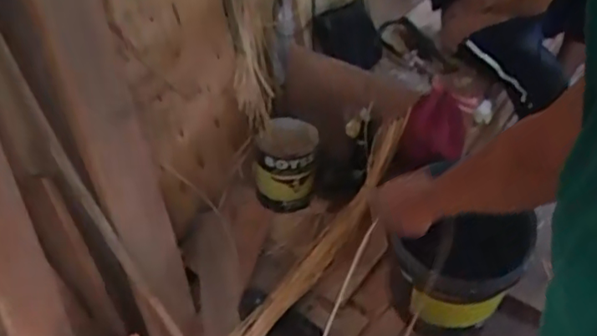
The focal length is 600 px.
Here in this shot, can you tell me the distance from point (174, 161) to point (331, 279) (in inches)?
17.21

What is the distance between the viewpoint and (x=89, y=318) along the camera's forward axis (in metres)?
1.11

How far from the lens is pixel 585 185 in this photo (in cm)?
27.1

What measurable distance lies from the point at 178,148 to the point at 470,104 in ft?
2.16

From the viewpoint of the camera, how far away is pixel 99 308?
112.3cm

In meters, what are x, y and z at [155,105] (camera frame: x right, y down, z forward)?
(-0.285, -0.124, 1.196)

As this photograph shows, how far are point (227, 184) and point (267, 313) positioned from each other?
33.3 cm

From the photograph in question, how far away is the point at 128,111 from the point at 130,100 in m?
0.03

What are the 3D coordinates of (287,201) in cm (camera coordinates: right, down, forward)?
(-2.7, 7.9, 143.5)

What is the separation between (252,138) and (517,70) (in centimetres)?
70.5

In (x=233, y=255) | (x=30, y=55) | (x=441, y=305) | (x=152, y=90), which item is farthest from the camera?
(x=233, y=255)

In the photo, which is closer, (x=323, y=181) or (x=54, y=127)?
(x=54, y=127)

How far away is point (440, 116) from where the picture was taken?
1333mm

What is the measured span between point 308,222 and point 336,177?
0.421 ft

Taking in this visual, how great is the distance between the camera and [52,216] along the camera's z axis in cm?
105.1

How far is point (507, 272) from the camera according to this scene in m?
1.11

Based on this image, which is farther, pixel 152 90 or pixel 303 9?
pixel 303 9

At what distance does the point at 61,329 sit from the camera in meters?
1.09

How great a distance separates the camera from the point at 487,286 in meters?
1.10

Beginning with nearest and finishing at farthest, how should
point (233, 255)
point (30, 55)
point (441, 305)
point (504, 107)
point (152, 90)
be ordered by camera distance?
point (30, 55), point (441, 305), point (152, 90), point (233, 255), point (504, 107)

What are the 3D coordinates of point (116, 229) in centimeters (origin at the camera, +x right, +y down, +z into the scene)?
(-34.2, 11.5, 112.5)

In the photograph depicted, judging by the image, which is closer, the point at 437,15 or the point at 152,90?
the point at 152,90

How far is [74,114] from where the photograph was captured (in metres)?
1.02
